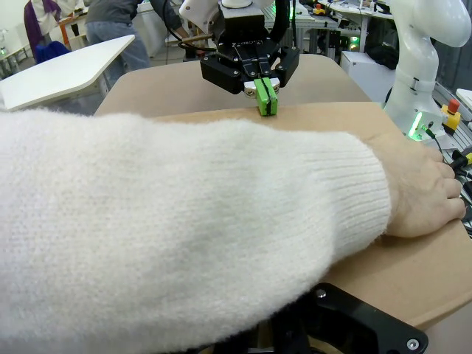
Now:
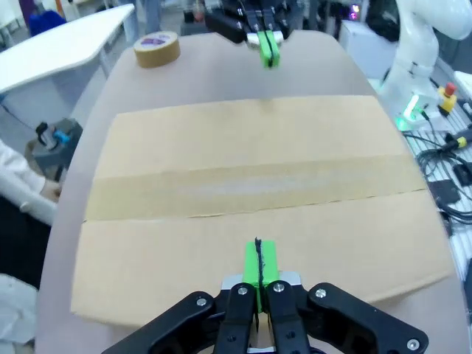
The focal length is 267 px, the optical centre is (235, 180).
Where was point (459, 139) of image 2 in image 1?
[467, 155]
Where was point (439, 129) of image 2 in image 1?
[446, 147]
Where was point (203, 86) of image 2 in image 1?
[196, 108]
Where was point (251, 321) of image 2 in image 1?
on the gripper
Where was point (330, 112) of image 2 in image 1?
[329, 118]
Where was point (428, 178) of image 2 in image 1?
hidden
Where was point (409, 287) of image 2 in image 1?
[437, 311]
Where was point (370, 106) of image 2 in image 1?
[373, 112]
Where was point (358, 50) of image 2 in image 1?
[358, 80]
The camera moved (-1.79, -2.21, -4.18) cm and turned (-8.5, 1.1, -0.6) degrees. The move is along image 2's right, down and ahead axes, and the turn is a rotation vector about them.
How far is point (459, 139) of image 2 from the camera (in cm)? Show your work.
Same point in image 1: (467, 155)
Lens distortion: too large to triangulate
Estimated depth ≈ 55.0 cm
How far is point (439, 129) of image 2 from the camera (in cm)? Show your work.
Same point in image 1: (446, 147)
Lens distortion: too large to triangulate
Estimated depth ≈ 61.7 cm
